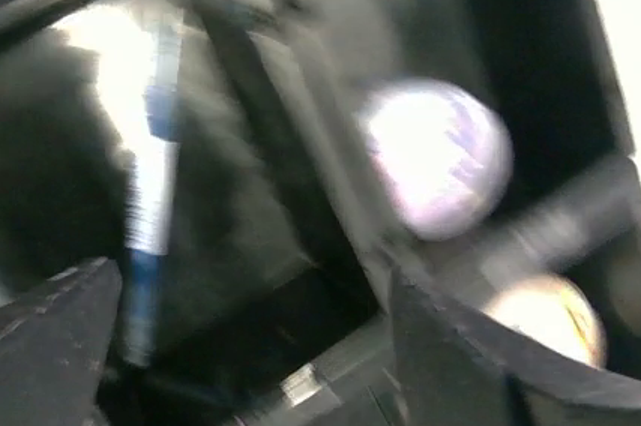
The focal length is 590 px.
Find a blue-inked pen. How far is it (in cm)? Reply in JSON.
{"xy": [155, 153], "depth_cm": 24.7}
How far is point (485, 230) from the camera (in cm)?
23.8
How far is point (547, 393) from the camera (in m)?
0.068
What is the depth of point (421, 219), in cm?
24.3
